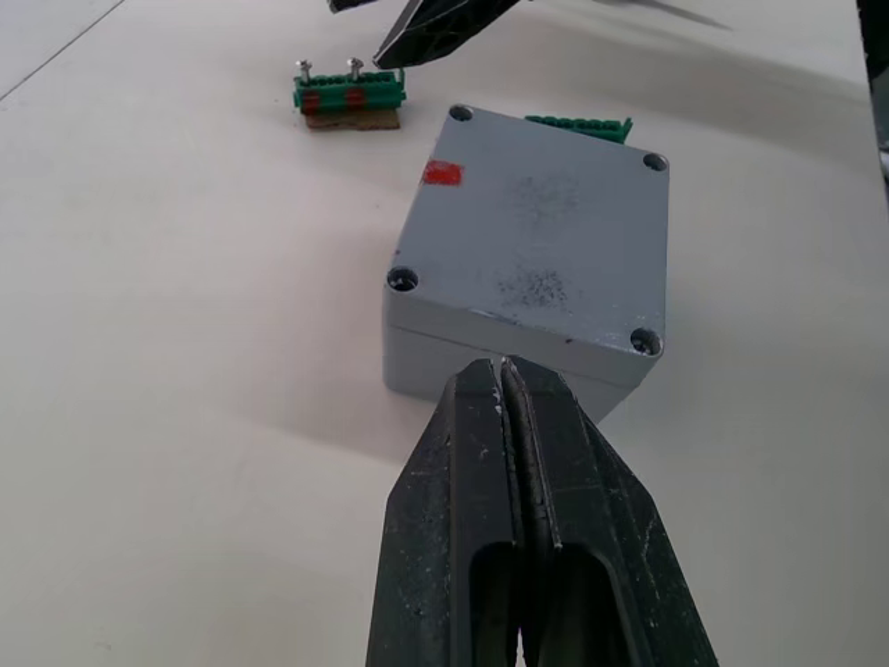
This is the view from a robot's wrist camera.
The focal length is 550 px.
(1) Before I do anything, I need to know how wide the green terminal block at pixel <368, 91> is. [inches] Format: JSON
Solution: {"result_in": 0.6}
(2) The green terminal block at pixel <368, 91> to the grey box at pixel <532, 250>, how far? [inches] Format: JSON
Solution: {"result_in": 5.0}
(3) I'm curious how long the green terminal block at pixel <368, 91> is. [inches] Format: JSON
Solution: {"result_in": 1.7}
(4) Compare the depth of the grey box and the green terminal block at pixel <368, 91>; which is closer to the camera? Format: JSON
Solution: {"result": "grey box"}
